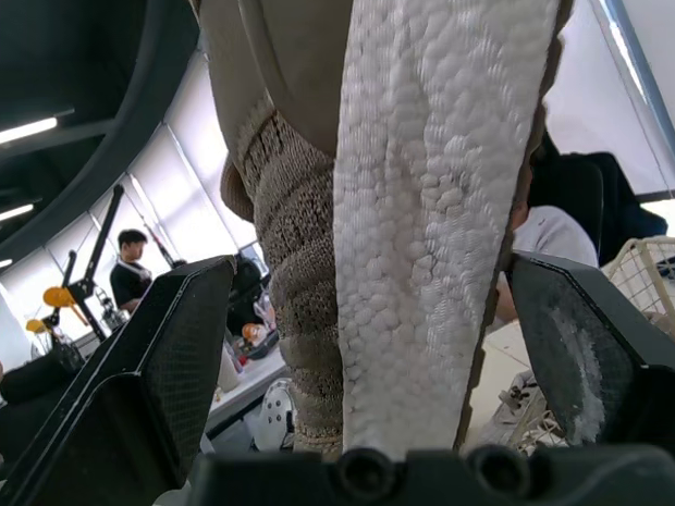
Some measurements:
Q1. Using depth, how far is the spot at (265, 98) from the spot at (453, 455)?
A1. Approximately 93mm.

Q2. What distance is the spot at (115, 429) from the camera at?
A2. 60mm from the camera.

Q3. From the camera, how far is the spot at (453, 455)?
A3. 51mm, roughly.

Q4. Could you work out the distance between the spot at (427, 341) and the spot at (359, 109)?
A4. My estimate is 54mm.

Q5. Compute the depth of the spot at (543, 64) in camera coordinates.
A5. 77mm from the camera.

